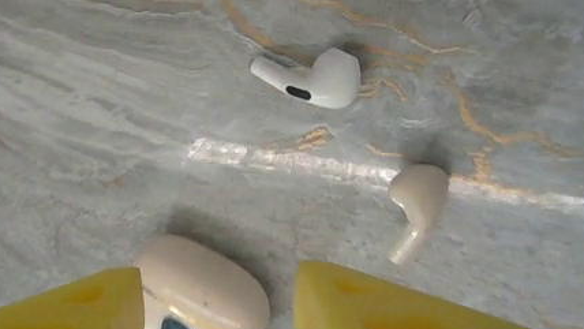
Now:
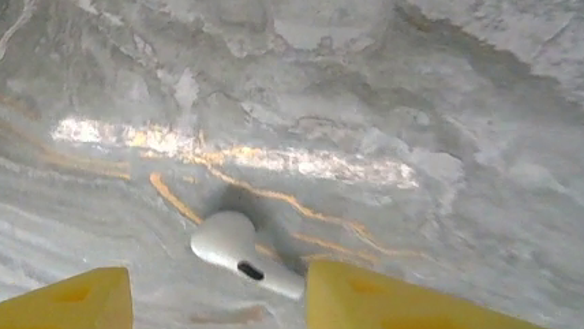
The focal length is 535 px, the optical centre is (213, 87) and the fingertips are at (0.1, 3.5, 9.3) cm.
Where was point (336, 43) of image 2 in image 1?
out of view
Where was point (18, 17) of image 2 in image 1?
out of view
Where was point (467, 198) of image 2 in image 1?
out of view
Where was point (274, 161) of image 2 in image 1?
out of view
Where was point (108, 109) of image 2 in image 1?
out of view
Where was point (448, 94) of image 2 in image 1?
out of view
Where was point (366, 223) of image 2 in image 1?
[411, 22]
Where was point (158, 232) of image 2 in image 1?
[230, 58]
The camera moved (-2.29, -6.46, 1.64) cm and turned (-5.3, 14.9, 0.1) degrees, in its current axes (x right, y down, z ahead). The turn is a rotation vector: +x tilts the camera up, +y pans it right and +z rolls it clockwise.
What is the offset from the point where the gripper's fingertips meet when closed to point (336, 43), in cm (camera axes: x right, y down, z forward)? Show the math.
Match in image 1: out of view, so can't triangulate
Depth ~ 11.5 cm
Right of the camera = (x - centre x) * depth / focal length = (336 - 213) * 11.5 / 535 = 2.6 cm
Down from the camera = (y - centre y) * depth / focal length = (43 - 87) * 11.5 / 535 = -0.9 cm
From the fingertips = (right, down, depth) - fingertips = (2.6, -0.9, 11.5) - (0.1, 3.5, 9.3) = (2.5, -4.4, 2.2) cm
Would the fingertips close on that exact spot? no
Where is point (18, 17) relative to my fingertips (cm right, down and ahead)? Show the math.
Match in image 1: out of view, so can't triangulate
Depth ~ 13.0 cm
Right of the camera = (x - centre x) * depth / focal length = (18 - 213) * 13.0 / 535 = -4.7 cm
Down from the camera = (y - centre y) * depth / focal length = (17 - 87) * 13.0 / 535 = -1.7 cm
From the fingertips = (right, down, depth) - fingertips = (-4.7, -1.7, 13.0) - (0.1, 3.5, 9.3) = (-4.8, -5.2, 3.7) cm
Would the fingertips close on that exact spot? no
